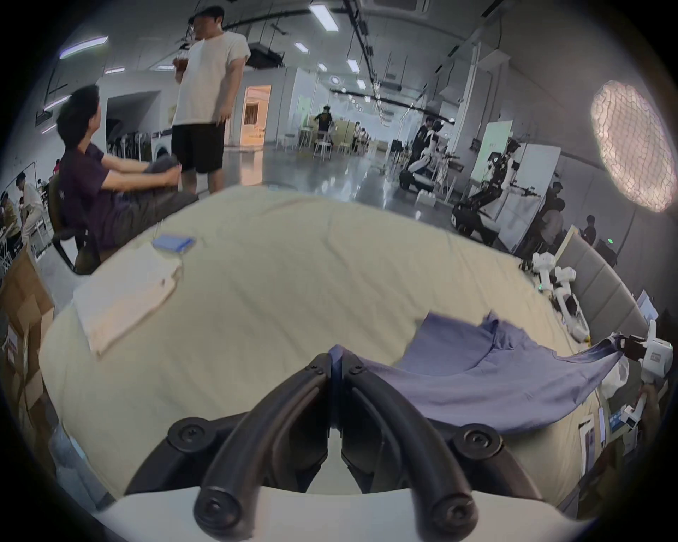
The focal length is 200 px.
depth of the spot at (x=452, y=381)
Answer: 10.7 in
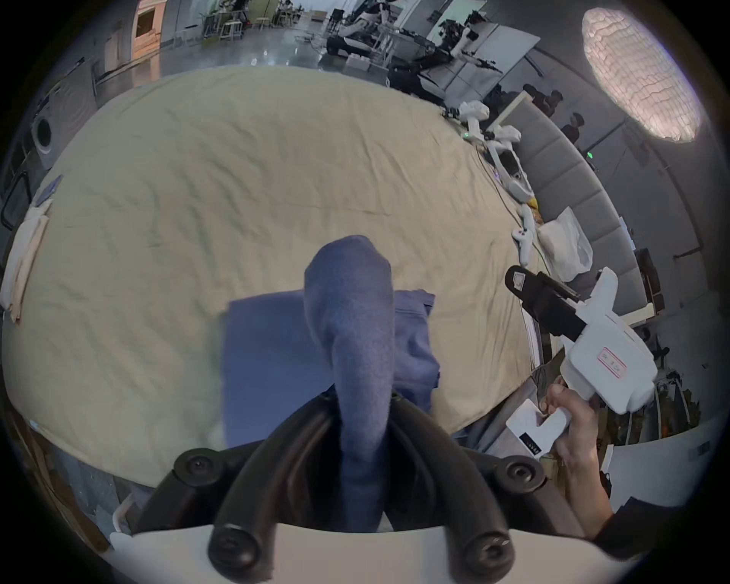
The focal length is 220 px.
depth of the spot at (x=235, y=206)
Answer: 9.6 in
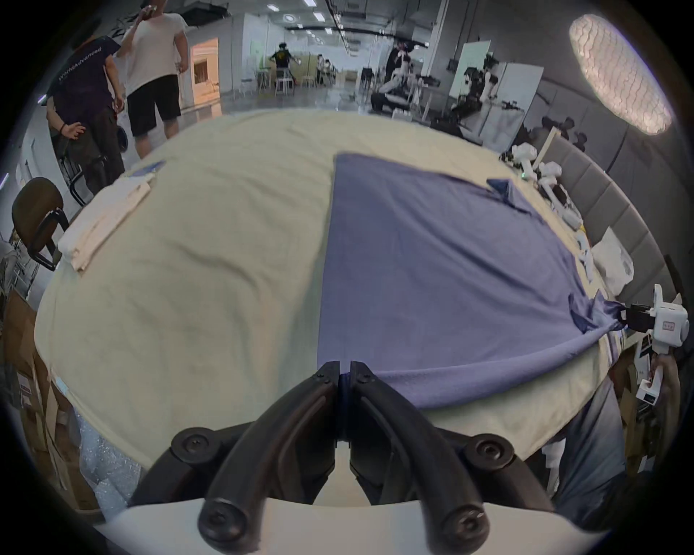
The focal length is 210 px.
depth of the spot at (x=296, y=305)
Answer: 7.7 in
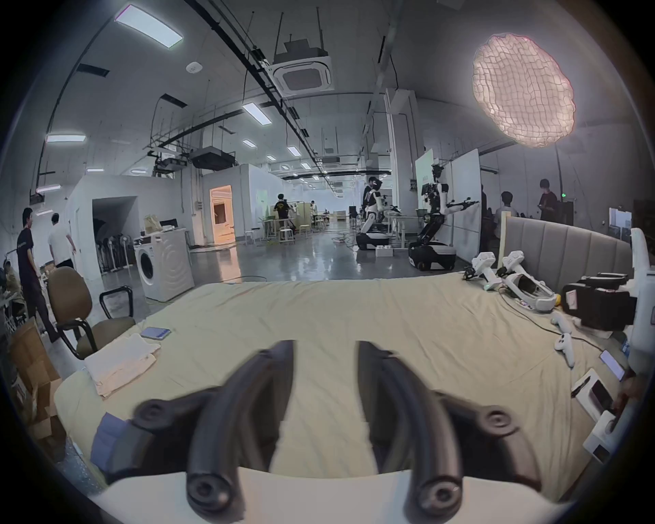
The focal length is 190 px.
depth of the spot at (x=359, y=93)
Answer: 172.3 in
